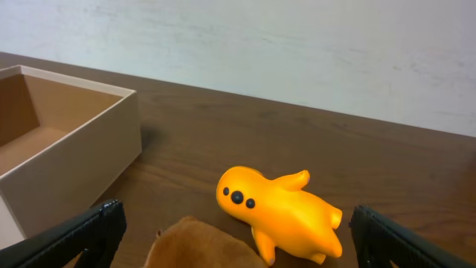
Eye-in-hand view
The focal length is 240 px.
If I drag the brown soft toy at column 192, row 246 straight away from the orange toy at column 291, row 218, which way does it move in the image, left or right?
Answer: left
Seen from the camera, does reaching the orange toy at column 291, row 218 from its right put the hand between the brown soft toy at column 192, row 246 and the orange toy at column 291, row 218?
Answer: no
